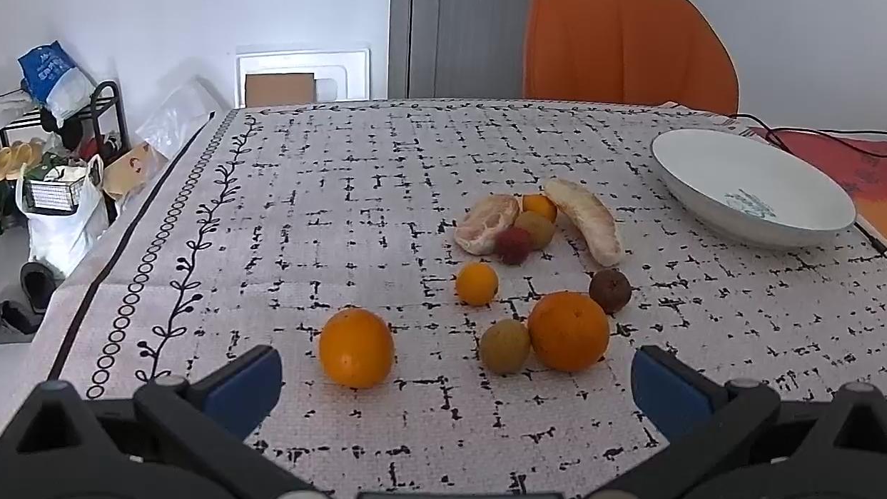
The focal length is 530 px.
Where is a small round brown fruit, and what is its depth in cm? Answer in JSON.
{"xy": [605, 287], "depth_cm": 30.3}
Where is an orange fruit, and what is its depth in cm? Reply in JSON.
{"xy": [569, 328], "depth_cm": 25.2}
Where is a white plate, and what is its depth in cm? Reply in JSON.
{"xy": [751, 190], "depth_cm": 46.7}
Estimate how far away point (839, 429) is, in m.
0.066
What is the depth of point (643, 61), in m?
0.941
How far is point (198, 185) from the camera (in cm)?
41.1
